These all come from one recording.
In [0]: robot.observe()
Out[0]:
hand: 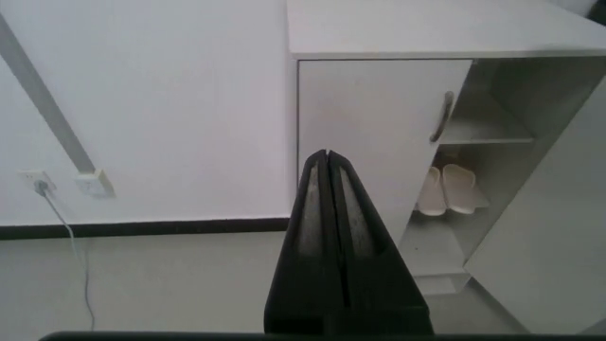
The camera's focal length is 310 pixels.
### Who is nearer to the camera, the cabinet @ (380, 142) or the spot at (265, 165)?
the cabinet @ (380, 142)

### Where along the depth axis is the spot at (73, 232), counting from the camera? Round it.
approx. 43in

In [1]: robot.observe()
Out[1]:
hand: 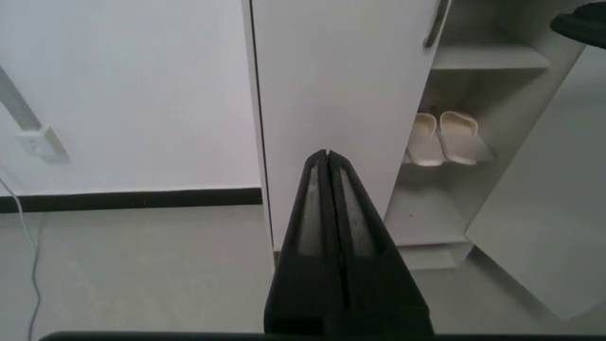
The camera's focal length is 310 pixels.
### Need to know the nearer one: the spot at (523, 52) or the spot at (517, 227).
the spot at (523, 52)

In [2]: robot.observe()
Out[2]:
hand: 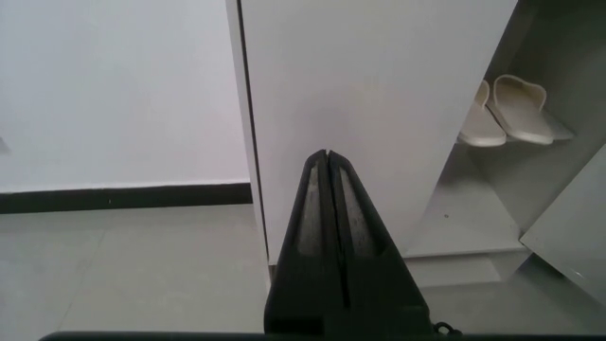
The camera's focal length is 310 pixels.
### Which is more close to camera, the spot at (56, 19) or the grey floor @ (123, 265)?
the spot at (56, 19)

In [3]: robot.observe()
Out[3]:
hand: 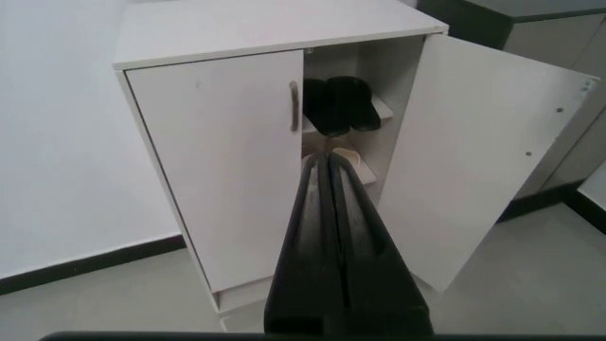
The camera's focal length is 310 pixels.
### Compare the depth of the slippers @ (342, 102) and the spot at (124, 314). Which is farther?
the spot at (124, 314)

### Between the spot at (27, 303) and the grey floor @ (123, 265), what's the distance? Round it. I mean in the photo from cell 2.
approx. 7in

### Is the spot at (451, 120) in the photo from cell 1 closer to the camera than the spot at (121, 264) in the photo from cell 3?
yes

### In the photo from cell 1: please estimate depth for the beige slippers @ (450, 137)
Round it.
approx. 27in

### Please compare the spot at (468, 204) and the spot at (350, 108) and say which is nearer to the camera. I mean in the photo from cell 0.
the spot at (350, 108)

